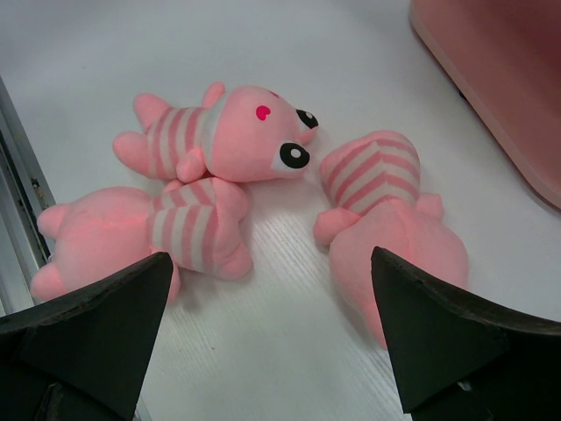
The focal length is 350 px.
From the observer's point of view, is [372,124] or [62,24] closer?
[372,124]

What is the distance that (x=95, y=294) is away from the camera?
0.10m

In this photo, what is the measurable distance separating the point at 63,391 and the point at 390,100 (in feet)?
1.36

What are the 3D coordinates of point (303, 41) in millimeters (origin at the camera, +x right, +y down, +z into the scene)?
(29, -228, 460)

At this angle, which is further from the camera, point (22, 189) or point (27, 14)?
point (27, 14)

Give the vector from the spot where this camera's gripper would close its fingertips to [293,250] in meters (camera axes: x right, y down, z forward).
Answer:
(0.016, 0.019, 0.203)

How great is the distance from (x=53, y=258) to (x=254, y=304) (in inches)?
7.21

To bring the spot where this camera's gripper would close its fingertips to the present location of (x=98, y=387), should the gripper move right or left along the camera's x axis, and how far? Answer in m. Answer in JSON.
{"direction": "left", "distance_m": 0.043}

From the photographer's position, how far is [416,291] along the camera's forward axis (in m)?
0.10

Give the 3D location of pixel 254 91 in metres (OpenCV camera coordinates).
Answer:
(-0.026, -0.116, 0.331)

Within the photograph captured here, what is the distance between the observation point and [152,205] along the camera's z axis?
1.022 ft

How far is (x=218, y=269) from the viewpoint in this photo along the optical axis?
0.31 metres

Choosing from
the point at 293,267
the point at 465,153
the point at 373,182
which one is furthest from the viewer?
the point at 465,153

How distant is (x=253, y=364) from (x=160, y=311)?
204 mm

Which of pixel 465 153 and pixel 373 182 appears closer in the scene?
pixel 373 182

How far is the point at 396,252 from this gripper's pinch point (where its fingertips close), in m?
0.14

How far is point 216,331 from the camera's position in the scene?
32.9cm

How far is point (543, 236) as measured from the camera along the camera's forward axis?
0.33 metres

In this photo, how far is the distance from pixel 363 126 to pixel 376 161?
11.2cm

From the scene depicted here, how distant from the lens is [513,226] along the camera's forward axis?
338 millimetres

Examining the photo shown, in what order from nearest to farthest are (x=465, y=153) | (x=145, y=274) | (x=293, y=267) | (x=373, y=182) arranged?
(x=145, y=274)
(x=373, y=182)
(x=293, y=267)
(x=465, y=153)

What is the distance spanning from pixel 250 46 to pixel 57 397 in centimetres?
47.4

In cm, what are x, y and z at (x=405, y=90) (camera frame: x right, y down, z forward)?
(14.7, -14.6, 41.2)

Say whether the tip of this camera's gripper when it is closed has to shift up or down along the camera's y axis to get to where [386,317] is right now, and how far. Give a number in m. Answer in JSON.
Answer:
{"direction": "down", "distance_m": 0.019}

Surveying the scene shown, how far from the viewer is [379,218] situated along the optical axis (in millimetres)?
278

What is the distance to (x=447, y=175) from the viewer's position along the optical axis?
1.199ft

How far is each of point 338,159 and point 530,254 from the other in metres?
0.20
